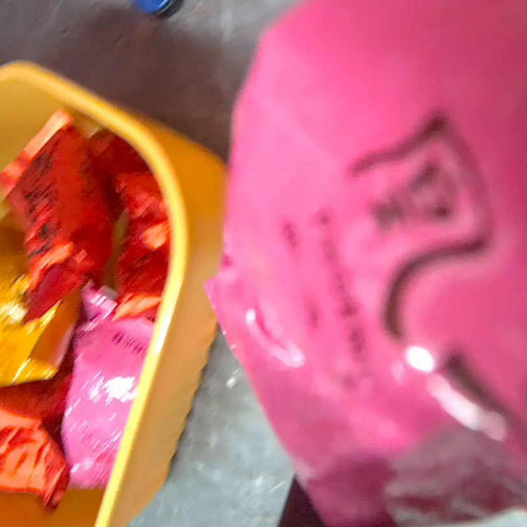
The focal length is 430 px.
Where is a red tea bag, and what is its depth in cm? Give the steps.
Position in the image: (51, 184)
Edge pixels: (38, 134), (74, 290)
Size in pixels = sqrt((74 - 38)**2 + (290 - 134)**2) = 160 px
True size ~ 7.4 cm
Distance = focal length * true size / size in pixels = 430 * 7.4 / 160 = 19.9 cm
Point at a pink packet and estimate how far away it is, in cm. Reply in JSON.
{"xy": [111, 343], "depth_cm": 23.5}
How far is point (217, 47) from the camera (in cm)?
24.3
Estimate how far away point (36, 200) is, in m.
0.193
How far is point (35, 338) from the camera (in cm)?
22.5
